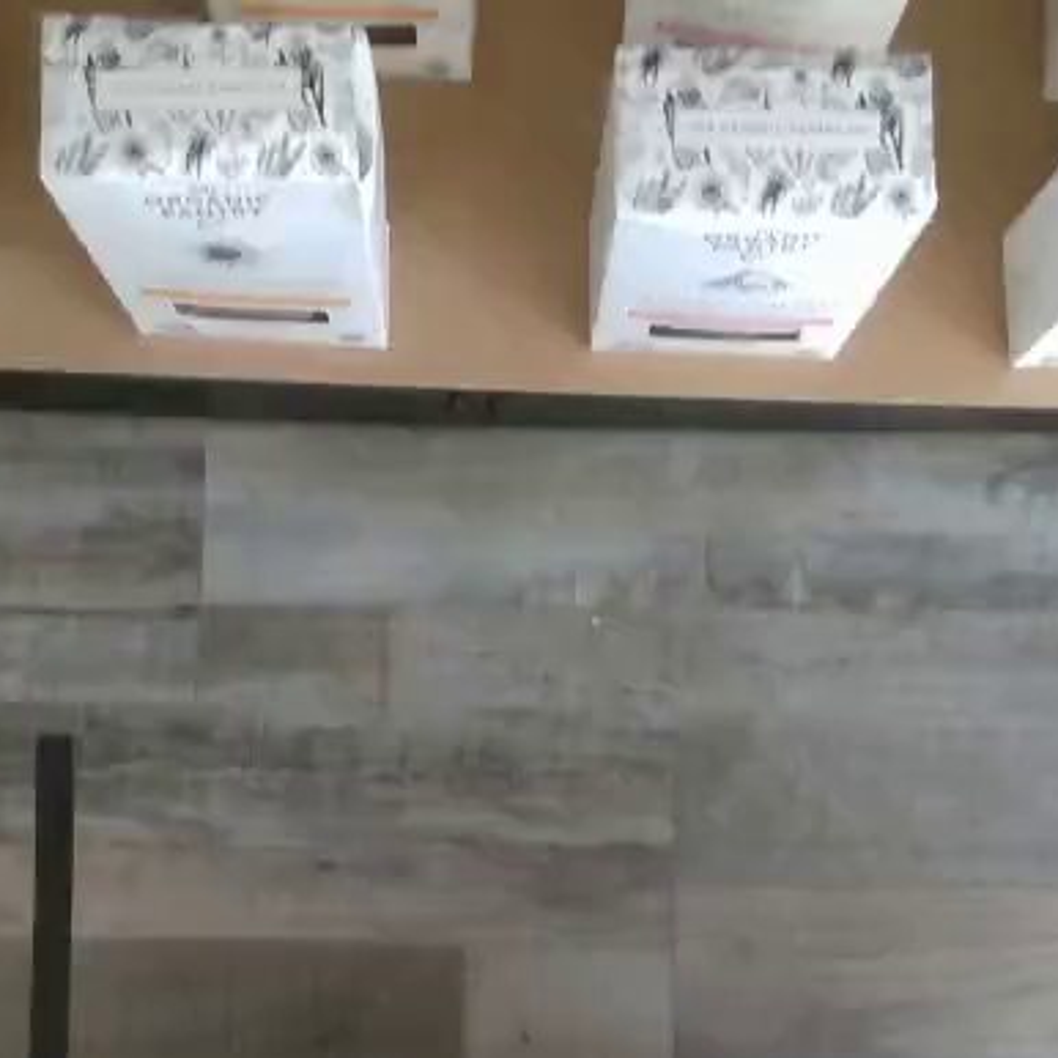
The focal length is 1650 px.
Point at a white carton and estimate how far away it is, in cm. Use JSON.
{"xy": [209, 149], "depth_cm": 61.8}
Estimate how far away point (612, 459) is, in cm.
87.1
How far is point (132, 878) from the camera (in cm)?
83.9
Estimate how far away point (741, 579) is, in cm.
86.2
